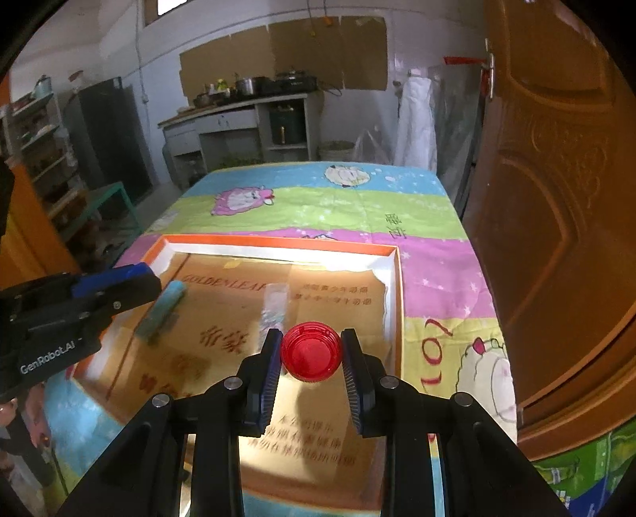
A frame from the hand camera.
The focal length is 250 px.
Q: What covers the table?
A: A colorful cartoon-print tablecloth
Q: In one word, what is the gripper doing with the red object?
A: Grasping
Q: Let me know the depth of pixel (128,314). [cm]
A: 22.8 centimeters
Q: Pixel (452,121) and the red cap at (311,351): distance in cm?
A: 155.5 centimeters
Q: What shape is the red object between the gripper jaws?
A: It is round, like a disc.
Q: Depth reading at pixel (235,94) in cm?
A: 126.6 centimeters
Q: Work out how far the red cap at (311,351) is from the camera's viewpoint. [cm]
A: 11.4 centimeters
